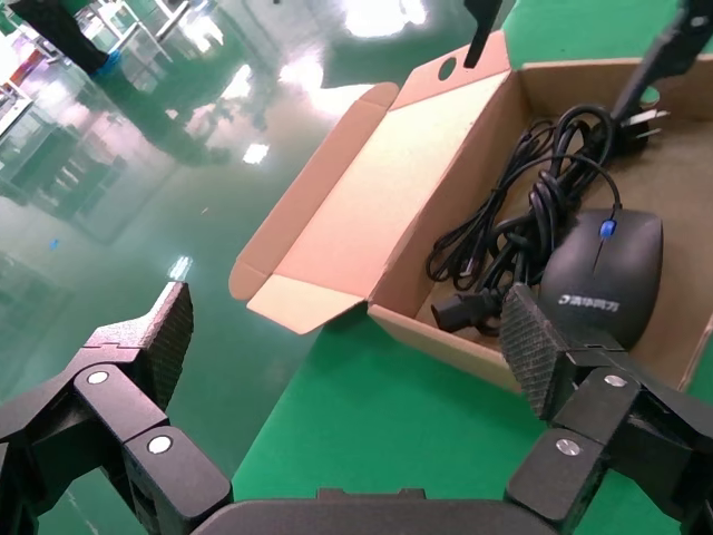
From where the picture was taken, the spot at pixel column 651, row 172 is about 0.359 m away.
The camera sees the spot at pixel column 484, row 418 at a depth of 0.311 m.
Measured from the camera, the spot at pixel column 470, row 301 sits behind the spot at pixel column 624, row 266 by 0.049 m.
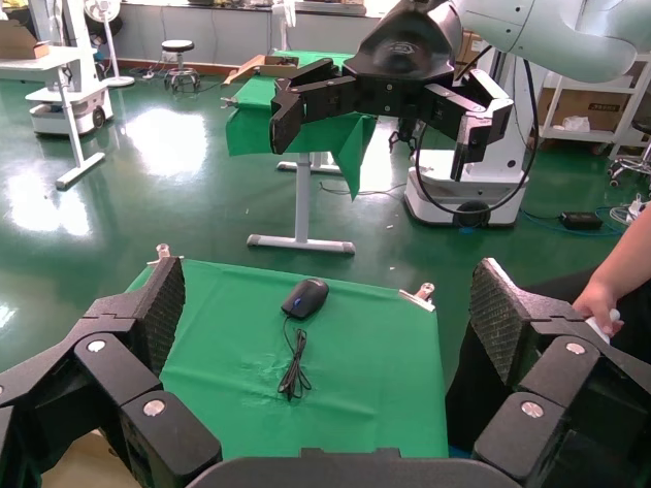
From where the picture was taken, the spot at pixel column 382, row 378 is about 0.716 m away.
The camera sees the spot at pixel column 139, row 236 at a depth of 2.470 m.
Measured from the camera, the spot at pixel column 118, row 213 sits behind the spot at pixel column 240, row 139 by 0.775 m.
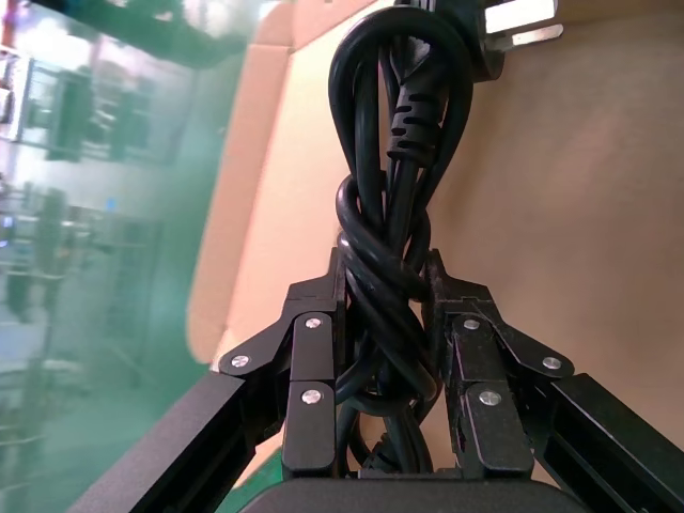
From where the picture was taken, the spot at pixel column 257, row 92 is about 0.396 m away.
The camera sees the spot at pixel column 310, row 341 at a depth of 0.113 m.
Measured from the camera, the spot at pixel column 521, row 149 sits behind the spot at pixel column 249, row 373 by 0.114 m.
